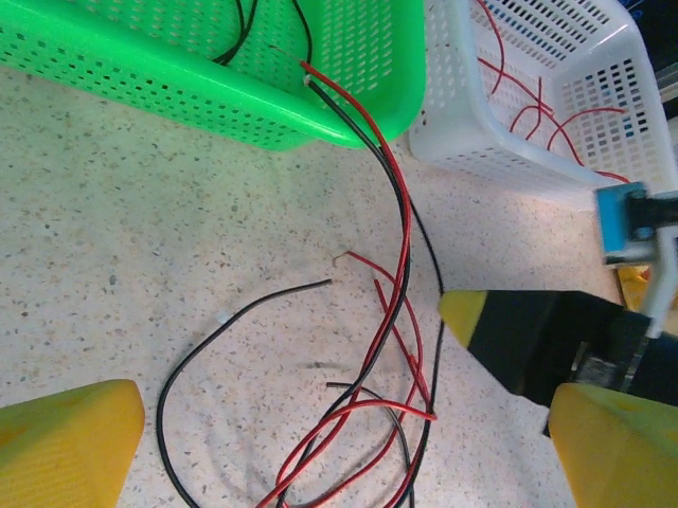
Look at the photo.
(1) I need to know which of pixel x=246, y=52 and pixel x=468, y=377 is farther from the camera.
Solution: Pixel x=468, y=377
